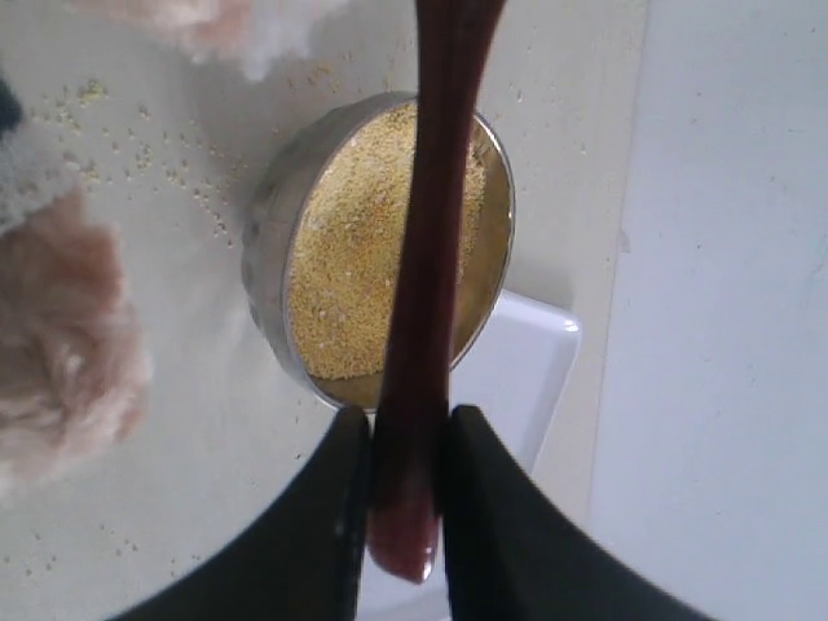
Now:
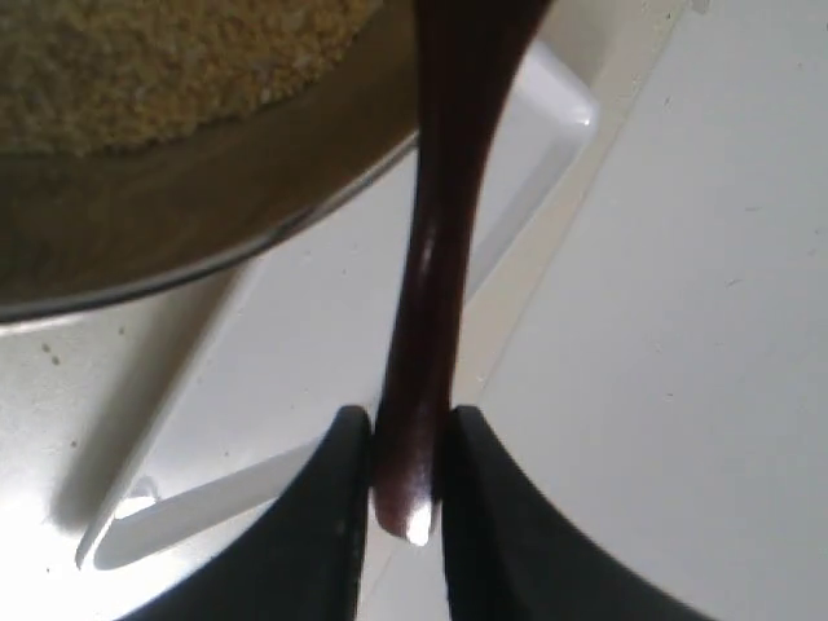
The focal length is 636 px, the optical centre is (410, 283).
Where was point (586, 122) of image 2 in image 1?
[575, 329]
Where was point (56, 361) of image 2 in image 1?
hidden
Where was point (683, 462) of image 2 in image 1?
[745, 568]
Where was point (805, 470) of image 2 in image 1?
[822, 543]
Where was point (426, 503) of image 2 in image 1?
moved
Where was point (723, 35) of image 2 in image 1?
[644, 263]
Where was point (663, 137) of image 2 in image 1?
[634, 327]
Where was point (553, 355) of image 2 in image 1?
[622, 504]
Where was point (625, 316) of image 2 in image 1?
[659, 456]
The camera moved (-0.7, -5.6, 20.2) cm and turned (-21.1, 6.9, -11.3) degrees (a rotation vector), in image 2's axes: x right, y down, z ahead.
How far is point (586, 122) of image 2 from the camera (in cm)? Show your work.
Match in image 1: (575, 329)
Lens distortion: small
With the camera's turn undone = (575, 329) rotated by (21.1, -6.9, 11.3) degrees = (510, 117)
Disparity in x = 510 - 586 = -76 px
Pixels from centre = 510 - 410 = 100 px
Depth = (focal length * move right - pixels from centre * move ahead) / disparity = (636 * (-0.7) - 100 * 20.2) / (-76) = (-445.2 - 2020) / (-76) = -2465.2 / (-76) = 32.4 cm
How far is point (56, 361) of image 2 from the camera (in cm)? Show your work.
Match in image 1: hidden, so can't triangulate
Depth: about 17.6 cm
